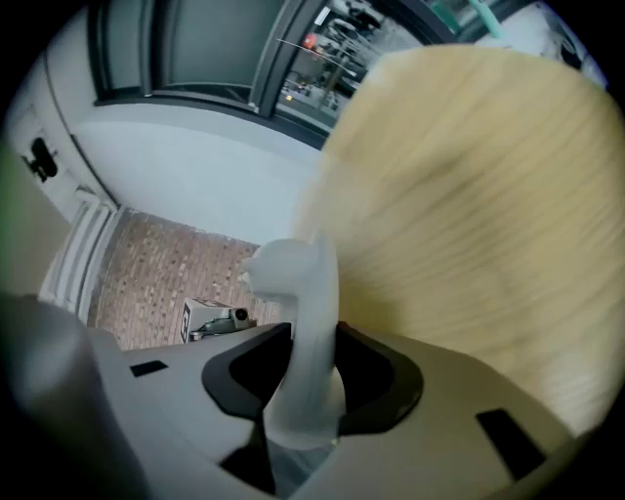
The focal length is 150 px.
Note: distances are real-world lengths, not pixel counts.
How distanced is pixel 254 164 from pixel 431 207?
0.85 m

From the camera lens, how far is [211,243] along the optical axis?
1463 millimetres

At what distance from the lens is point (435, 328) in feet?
0.25

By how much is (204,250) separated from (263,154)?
1303 mm

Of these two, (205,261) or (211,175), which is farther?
(205,261)

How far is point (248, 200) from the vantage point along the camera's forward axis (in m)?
0.97

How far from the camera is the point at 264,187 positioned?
0.86m

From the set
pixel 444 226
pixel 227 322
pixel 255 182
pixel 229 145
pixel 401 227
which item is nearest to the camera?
pixel 444 226

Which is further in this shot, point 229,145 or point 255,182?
point 255,182

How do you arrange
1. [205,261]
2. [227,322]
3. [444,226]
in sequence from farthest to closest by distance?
[205,261] → [227,322] → [444,226]

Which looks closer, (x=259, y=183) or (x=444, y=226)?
(x=444, y=226)

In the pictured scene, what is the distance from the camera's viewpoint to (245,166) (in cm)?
71.4

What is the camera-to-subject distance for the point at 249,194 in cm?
91.3

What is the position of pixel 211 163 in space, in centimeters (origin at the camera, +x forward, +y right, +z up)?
(68.0, -58.4, 49.1)

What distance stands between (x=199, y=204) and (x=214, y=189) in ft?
0.98

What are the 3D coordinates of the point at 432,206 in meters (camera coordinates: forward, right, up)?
(0.094, 0.092, 0.033)

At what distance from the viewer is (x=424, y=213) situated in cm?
10.0

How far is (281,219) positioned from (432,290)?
44.70 inches

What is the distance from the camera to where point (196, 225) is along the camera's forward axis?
1.33 m

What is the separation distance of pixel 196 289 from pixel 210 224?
0.69 metres

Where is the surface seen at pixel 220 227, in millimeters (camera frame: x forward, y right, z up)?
(1341, -939, 221)

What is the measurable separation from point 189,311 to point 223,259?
1573mm

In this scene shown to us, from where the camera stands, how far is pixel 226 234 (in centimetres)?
148.6
